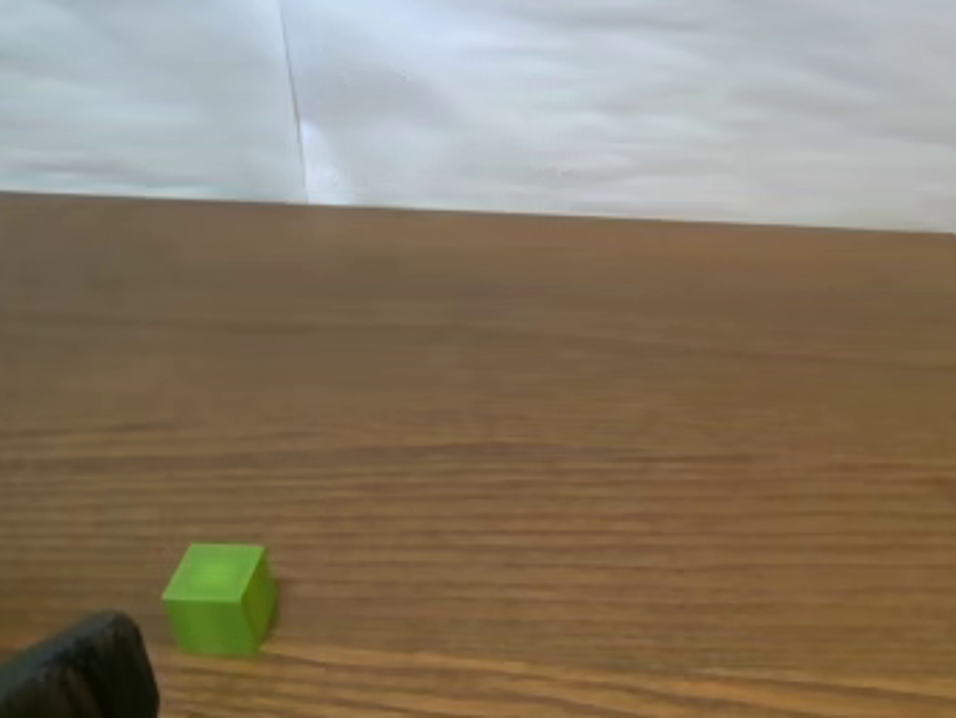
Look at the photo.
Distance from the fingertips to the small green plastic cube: 24 centimeters.
